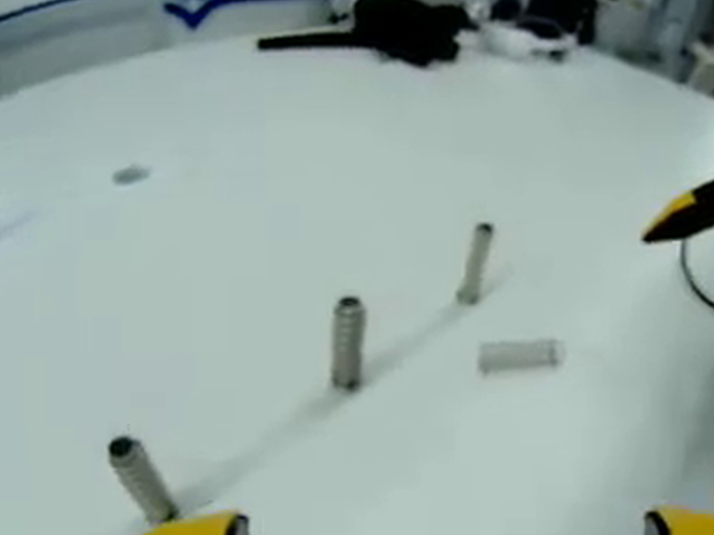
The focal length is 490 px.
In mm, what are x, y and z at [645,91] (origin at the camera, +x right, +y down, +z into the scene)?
(721, -469, 1049)

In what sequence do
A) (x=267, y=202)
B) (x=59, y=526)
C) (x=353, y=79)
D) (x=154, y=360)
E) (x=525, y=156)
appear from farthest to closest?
(x=353, y=79)
(x=525, y=156)
(x=267, y=202)
(x=154, y=360)
(x=59, y=526)

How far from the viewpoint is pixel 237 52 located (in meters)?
0.913

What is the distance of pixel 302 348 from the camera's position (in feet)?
0.941

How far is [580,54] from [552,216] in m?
1.208

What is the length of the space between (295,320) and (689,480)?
25.5cm

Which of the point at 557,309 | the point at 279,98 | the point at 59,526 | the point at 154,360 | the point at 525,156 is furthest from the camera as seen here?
the point at 279,98

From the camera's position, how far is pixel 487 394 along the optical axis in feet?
0.863

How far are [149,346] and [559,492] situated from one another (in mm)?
245

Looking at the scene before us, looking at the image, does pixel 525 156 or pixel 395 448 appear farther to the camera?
pixel 525 156

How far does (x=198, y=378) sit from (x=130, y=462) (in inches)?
4.04

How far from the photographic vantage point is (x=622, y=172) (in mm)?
551

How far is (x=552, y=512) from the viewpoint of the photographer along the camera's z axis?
0.202 meters

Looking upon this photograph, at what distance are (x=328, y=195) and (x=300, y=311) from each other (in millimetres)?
156

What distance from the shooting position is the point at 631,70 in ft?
4.258

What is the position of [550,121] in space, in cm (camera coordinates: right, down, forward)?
(28.5, -22.5, 67.8)

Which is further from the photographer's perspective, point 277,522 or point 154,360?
point 154,360

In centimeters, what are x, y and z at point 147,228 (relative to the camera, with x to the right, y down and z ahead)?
(-17.5, -3.3, 38.2)

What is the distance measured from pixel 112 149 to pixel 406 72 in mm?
522

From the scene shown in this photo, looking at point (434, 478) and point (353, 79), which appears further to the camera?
point (353, 79)

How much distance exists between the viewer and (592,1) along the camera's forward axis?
5.999 ft

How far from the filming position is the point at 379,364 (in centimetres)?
28.0

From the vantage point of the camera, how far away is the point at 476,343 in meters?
0.296
